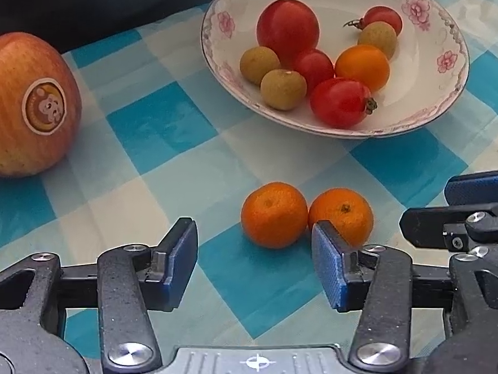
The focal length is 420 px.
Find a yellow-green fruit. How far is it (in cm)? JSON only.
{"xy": [259, 60], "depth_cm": 25.1}
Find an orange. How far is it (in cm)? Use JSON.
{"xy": [275, 210], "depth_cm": 19.3}
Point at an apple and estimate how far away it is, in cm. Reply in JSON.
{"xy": [15, 93], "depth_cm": 17.9}
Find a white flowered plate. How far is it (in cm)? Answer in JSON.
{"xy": [428, 65], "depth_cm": 27.3}
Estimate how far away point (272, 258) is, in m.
0.204
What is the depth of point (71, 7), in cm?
28.0
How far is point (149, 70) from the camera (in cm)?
28.6
